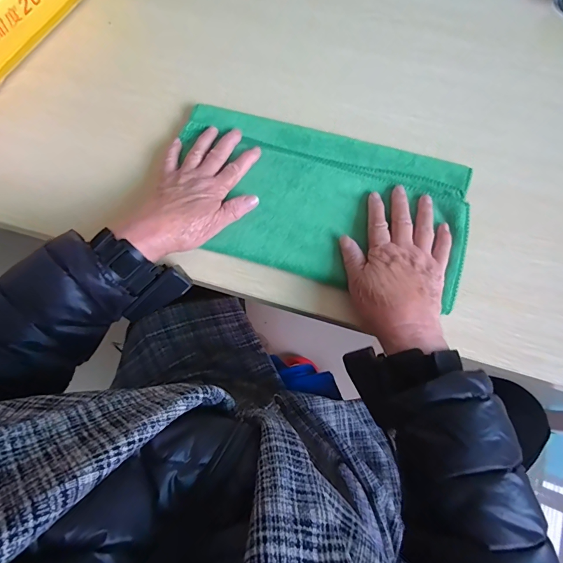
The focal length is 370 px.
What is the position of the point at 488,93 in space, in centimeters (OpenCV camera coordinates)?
(25.8, -23.4, 46.6)

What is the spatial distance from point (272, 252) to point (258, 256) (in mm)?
15

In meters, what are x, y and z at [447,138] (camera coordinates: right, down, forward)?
(0.200, -0.172, 0.451)

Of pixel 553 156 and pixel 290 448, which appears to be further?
pixel 553 156

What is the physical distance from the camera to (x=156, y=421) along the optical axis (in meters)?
0.192

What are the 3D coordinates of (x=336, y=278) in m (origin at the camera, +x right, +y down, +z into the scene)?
(0.056, -0.003, 0.382)

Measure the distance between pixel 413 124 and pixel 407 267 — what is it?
218 millimetres

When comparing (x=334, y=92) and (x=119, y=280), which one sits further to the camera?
(x=334, y=92)

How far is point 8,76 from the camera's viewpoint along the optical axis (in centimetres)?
50.2

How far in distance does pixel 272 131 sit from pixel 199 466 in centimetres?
36.9

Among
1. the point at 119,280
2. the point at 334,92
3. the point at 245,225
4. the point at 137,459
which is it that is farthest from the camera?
the point at 334,92

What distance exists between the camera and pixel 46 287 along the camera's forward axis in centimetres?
31.2

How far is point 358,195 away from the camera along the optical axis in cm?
41.0

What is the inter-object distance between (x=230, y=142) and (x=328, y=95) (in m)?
0.166

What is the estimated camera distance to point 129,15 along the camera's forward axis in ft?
1.772

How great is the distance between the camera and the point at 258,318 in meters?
1.201

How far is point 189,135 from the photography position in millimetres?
442

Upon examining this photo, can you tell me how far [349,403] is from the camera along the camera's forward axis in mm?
511

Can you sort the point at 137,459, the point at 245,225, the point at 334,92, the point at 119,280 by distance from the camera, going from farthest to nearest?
the point at 334,92, the point at 245,225, the point at 119,280, the point at 137,459

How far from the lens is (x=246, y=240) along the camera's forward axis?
1.300 feet

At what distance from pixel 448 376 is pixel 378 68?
1.347 ft

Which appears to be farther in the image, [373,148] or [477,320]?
[373,148]

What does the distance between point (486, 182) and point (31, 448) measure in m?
0.473
